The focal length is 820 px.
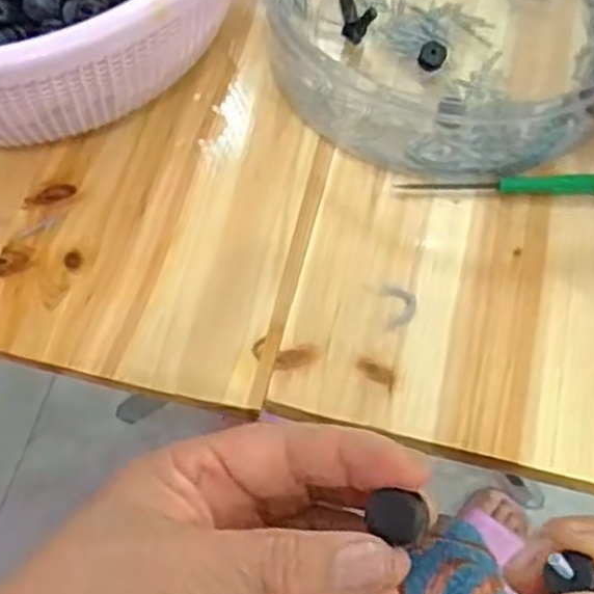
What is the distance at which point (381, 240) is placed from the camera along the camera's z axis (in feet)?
1.276

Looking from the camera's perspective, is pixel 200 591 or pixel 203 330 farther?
pixel 203 330

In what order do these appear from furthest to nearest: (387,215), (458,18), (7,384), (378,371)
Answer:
(7,384), (458,18), (387,215), (378,371)

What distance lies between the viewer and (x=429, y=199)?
39.9 cm

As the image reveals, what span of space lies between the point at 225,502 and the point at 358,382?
0.118 meters

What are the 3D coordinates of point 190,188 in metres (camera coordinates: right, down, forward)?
(-0.053, -0.054, 0.403)

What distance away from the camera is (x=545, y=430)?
0.345 metres

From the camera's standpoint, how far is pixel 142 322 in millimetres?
368

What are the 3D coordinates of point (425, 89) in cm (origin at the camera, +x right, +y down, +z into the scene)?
(6.6, -10.7, 42.5)

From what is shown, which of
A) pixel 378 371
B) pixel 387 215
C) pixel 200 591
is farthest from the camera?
pixel 387 215

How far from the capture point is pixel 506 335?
14.37 inches

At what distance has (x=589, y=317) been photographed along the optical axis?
0.369m

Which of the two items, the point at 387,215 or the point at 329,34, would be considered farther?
the point at 329,34

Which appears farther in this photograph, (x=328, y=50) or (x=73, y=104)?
(x=328, y=50)

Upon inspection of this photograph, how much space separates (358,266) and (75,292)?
0.434 feet

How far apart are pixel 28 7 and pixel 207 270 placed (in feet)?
0.487

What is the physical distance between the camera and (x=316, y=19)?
45.1 cm

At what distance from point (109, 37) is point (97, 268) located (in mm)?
112

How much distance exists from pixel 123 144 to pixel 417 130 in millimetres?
149

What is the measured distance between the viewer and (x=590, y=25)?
444 mm

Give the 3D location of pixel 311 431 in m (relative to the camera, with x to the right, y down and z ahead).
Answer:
(0.004, 0.041, 0.250)

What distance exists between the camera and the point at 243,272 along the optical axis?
1.253ft

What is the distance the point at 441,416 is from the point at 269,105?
18.5 cm
